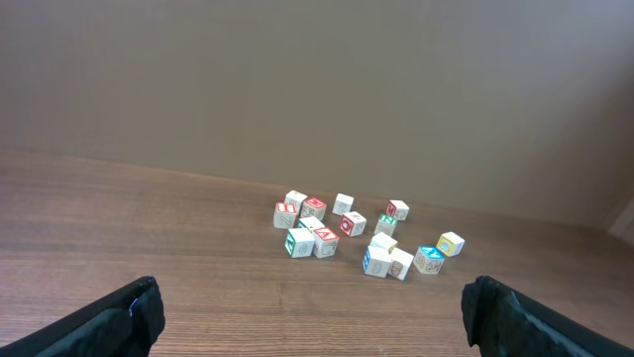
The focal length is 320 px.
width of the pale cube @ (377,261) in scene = 1.4 inches.
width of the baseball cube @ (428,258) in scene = 1.6 inches.
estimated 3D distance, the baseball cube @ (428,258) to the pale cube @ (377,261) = 3.5 inches.
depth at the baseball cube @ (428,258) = 18.9 inches.
